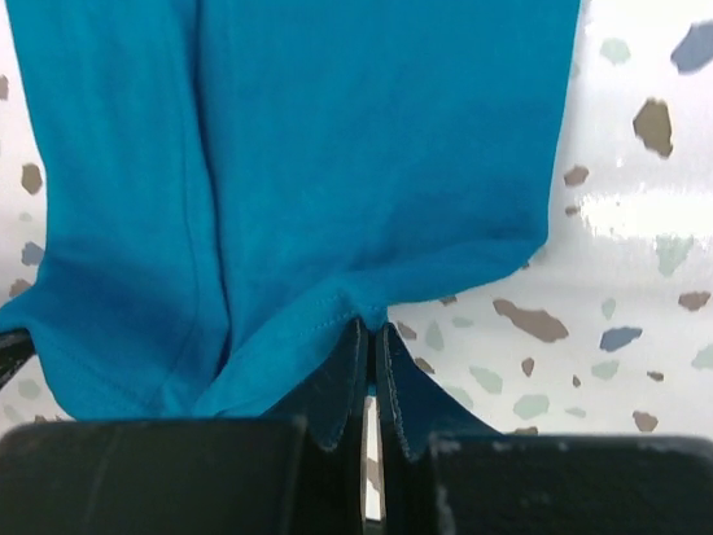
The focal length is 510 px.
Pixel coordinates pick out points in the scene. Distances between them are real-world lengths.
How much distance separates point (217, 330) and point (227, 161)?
77 mm

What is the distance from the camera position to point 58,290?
0.762 feet

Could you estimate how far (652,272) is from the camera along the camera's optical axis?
18.0 centimetres

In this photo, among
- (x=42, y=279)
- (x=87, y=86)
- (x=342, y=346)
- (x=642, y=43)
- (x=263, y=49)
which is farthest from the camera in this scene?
(x=42, y=279)

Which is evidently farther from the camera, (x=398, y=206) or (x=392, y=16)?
(x=398, y=206)

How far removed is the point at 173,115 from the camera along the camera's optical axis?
20.9 centimetres

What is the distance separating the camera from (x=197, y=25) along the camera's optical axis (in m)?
0.20

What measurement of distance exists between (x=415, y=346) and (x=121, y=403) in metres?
0.13

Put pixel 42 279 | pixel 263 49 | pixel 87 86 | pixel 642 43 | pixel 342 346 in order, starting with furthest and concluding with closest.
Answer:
pixel 42 279, pixel 87 86, pixel 263 49, pixel 642 43, pixel 342 346

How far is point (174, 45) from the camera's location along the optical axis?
7.74 inches

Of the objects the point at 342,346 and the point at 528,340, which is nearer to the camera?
the point at 342,346

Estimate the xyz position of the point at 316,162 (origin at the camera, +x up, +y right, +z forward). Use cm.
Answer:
(4.1, -1.5, 20.0)

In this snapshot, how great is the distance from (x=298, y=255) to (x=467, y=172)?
0.253ft

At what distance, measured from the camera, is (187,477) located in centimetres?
3.2

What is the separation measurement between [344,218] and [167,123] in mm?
82

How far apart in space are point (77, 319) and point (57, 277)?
29mm

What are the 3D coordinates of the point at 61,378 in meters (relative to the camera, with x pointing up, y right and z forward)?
(-0.047, -0.124, 0.218)

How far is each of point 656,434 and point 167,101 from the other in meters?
0.21

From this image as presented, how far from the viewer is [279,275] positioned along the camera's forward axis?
220mm

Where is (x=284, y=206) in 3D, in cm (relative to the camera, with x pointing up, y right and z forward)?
(2.5, -2.9, 21.0)

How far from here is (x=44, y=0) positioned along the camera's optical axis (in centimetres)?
21.4

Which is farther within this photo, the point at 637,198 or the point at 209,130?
the point at 209,130

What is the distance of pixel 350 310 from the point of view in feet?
0.47
